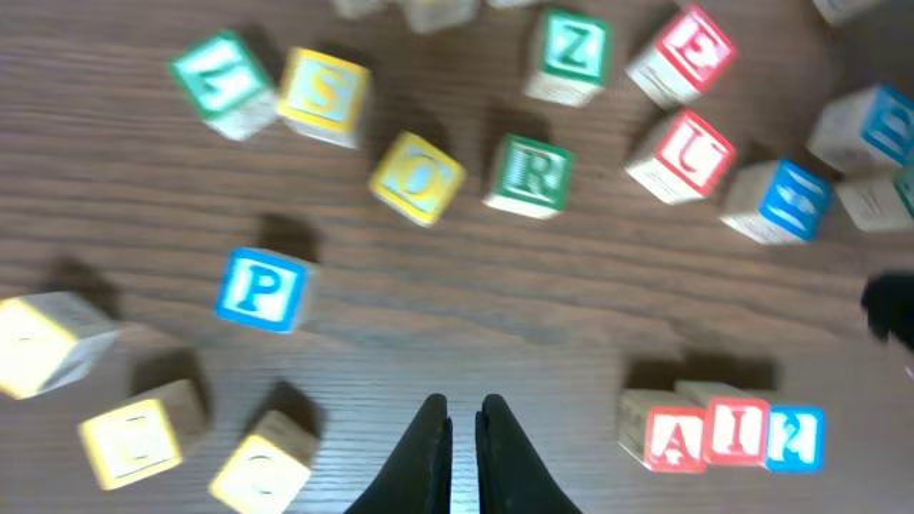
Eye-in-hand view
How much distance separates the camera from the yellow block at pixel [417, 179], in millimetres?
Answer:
It's about 200 millimetres away.
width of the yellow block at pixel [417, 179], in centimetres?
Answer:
I'd estimate 3.3 centimetres.
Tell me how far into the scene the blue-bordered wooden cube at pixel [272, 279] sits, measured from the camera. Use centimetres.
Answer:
Roughly 19.2 centimetres from the viewpoint.
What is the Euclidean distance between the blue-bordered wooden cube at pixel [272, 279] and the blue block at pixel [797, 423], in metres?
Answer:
I get 0.253 metres.
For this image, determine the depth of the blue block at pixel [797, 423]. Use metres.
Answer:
About 0.221 metres from the camera.
